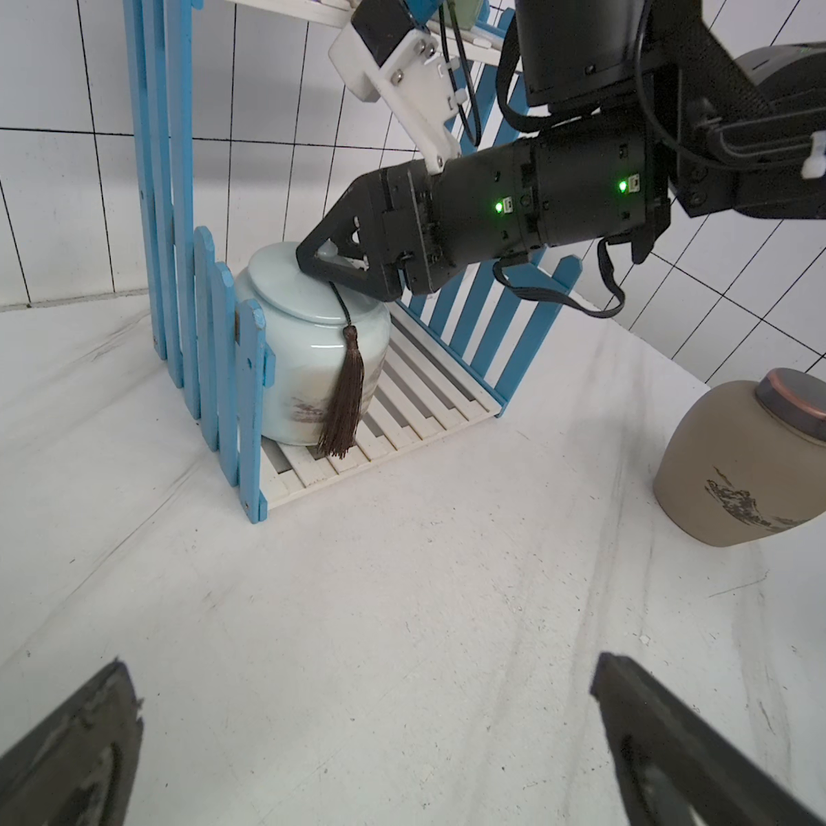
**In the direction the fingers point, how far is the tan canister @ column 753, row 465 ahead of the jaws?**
10.1 in along the approach axis.

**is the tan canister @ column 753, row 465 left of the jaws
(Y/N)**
N

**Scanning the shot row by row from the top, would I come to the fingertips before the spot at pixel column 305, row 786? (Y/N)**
Y.

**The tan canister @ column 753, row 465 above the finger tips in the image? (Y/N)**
Y.

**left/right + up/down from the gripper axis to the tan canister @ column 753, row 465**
You'd move 12.8 in right and 4.6 in down.

